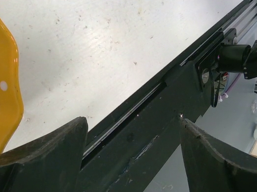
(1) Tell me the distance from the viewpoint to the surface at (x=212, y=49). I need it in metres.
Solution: ~0.450 m
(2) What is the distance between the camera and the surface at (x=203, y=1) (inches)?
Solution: ~15.9 in
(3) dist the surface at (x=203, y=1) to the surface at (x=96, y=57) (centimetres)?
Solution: ~27.2 cm
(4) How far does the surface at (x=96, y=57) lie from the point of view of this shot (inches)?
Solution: ~10.1 in
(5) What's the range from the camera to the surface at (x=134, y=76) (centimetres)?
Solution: ~30.7 cm
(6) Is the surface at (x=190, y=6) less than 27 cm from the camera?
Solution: no
